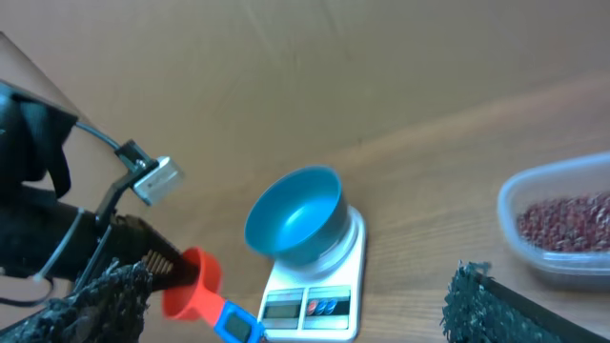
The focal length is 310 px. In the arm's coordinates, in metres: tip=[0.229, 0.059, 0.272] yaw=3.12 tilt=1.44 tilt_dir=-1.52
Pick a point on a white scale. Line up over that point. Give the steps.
White scale: pixel (310, 306)
Spot straight below the gripper: below the picture
Offset right in the picture ≈ -0.134 m
Offset up in the picture ≈ 0.186 m
Picture right, in the arm's axes = (cos(yaw), sin(yaw)) = (cos(3.12), sin(3.12)) = (-1.000, 0.022)
Picture up, in the arm's axes = (-sin(yaw), cos(yaw)) = (-0.022, -1.000)
Move = offset right × picture right + offset up × picture up = -0.134 × (-1.000, 0.022) + 0.186 × (-0.022, -1.000) = (0.130, -0.189) m
Goal = tip + move = (0.229, 0.059) + (0.130, -0.189) = (0.359, -0.130) m
Length of the move = √(0.130² + (-0.189)²) = 0.229 m
Already lined up (within 0.02 m)? 0.229 ≥ 0.02, so no
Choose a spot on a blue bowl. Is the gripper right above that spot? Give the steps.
Blue bowl: pixel (297, 222)
Spot straight below the gripper: below the picture
Offset right in the picture ≈ -0.141 m
Offset up in the picture ≈ 0.328 m
Picture right, in the arm's axes = (cos(yaw), sin(yaw)) = (cos(3.12), sin(3.12)) = (-1.000, 0.022)
Picture up, in the arm's axes = (-sin(yaw), cos(yaw)) = (-0.022, -1.000)
Move = offset right × picture right + offset up × picture up = -0.141 × (-1.000, 0.022) + 0.328 × (-0.022, -1.000) = (0.134, -0.331) m
Goal = tip + move = (0.229, 0.059) + (0.134, -0.331) = (0.363, -0.272) m
Length of the move = √(0.134² + (-0.331)²) = 0.357 m
Lined up (within 0.02 m)? 0.357 ≥ 0.02, so no
